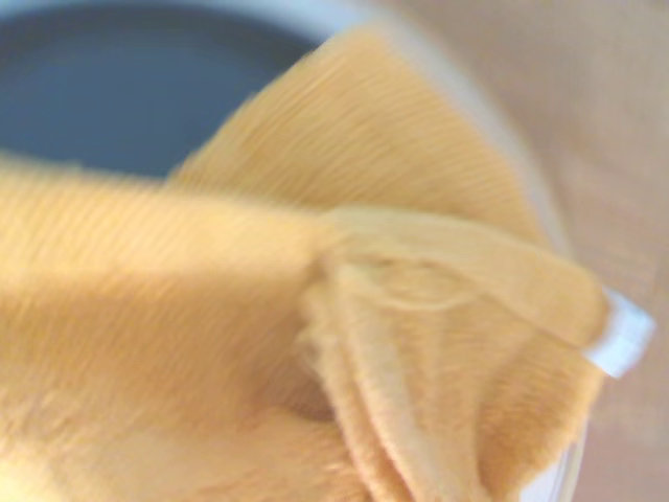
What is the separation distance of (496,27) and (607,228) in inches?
3.07

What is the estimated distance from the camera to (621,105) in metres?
0.217

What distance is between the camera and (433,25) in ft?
0.698

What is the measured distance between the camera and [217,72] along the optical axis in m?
0.200

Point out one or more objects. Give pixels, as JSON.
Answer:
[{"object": "small white tag", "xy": [624, 335]}]

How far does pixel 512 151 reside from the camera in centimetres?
21.2

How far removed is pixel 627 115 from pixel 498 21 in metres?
0.055

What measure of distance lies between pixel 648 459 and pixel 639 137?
0.109 meters

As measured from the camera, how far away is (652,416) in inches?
8.32

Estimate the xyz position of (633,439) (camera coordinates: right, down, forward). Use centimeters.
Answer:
(9.7, 6.2, 21.0)

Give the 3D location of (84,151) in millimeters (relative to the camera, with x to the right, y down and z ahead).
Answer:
(-81, -32, 196)

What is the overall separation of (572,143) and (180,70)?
132 mm

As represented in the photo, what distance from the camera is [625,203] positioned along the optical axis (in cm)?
21.5

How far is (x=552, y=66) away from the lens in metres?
0.216

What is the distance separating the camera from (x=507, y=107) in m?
0.213
